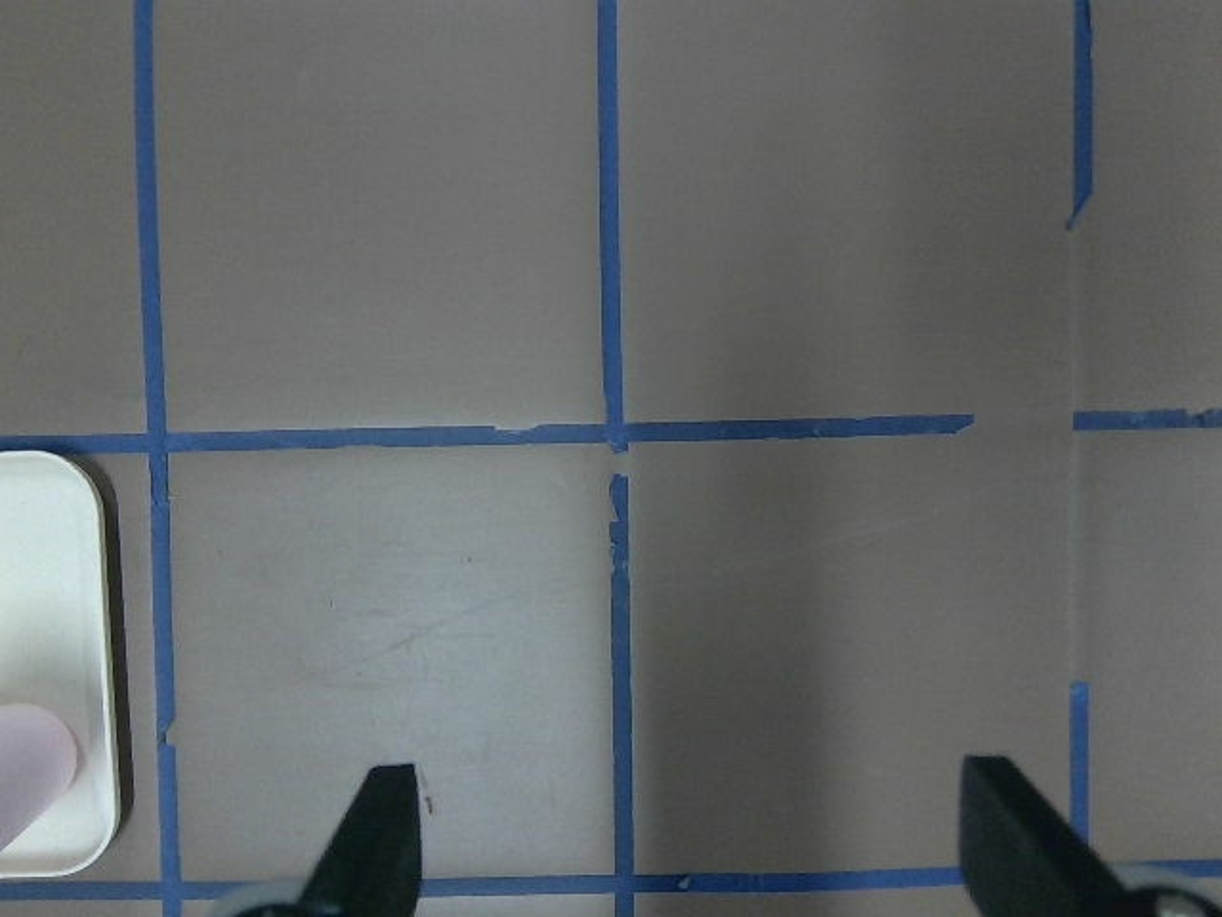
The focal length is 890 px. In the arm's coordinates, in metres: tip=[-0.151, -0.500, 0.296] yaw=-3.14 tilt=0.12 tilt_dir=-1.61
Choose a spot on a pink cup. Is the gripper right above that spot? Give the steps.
Pink cup: at (29, 767)
Where the gripper would land: (642, 577)
Offset right in the picture ≈ -0.298 m
Offset up in the picture ≈ -0.081 m
Picture right, in the arm's axes = (cos(yaw), sin(yaw)) = (cos(-3.14), sin(-3.14)) = (-1.000, -0.002)
Picture up, in the arm's axes = (-sin(yaw), cos(yaw)) = (0.002, -1.000)
Move = offset right · picture right + offset up · picture up = -0.298 · (-1.000, -0.002) + (-0.081) · (0.002, -1.000) = (0.298, 0.082) m
Goal = tip + move = (-0.151, -0.500) + (0.298, 0.082) = (0.147, -0.418) m
Length of the move = √(0.298² + 0.082²) = 0.309 m
Lined up (within 0.02 m)? 0.309 ≥ 0.02, so no
